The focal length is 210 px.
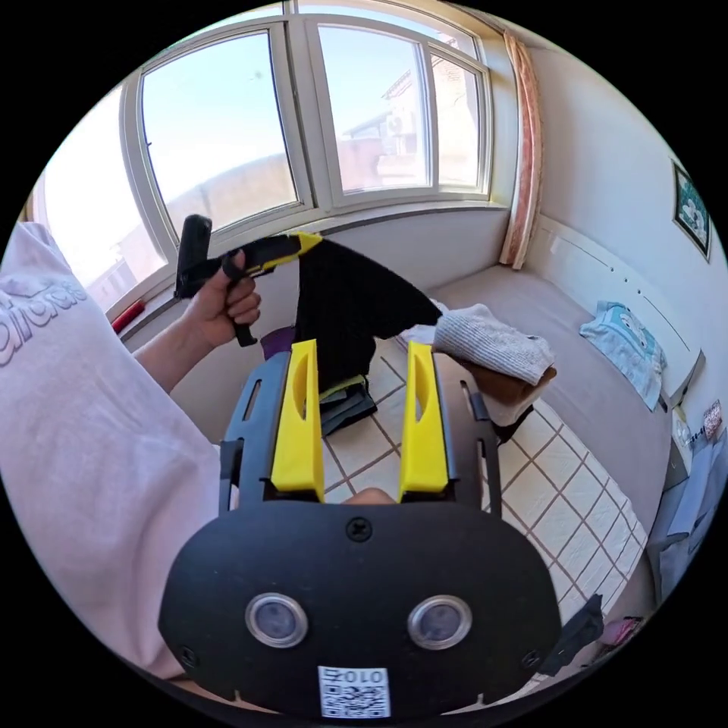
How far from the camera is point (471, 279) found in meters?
1.327

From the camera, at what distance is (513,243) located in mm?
1262

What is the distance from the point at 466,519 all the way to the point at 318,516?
0.039 m

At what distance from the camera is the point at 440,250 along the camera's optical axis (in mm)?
1143

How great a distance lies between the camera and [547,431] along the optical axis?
605 millimetres

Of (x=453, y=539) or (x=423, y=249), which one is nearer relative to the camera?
(x=453, y=539)

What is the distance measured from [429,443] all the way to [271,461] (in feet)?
0.181

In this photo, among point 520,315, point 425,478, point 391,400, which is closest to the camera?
point 425,478

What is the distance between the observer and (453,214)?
3.338ft

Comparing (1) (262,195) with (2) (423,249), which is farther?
(2) (423,249)

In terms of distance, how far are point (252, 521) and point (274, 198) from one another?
1.167m

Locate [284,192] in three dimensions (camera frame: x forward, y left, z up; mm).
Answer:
(751, 378, 837)

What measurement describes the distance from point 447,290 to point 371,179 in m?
0.811

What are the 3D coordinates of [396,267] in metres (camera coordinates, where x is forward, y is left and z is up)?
(1.067, -0.169, 0.559)

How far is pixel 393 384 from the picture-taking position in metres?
0.673

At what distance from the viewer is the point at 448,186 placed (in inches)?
43.01

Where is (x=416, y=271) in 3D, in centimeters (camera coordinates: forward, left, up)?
(115.3, -30.4, 58.6)

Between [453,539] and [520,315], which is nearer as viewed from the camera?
[453,539]

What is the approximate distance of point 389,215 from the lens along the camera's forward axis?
0.867 meters

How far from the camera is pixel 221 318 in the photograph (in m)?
0.228

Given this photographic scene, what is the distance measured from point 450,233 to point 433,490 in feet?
4.756

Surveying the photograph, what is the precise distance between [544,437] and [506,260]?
1481 mm

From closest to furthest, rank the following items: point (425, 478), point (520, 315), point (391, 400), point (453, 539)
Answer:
point (453, 539), point (425, 478), point (391, 400), point (520, 315)
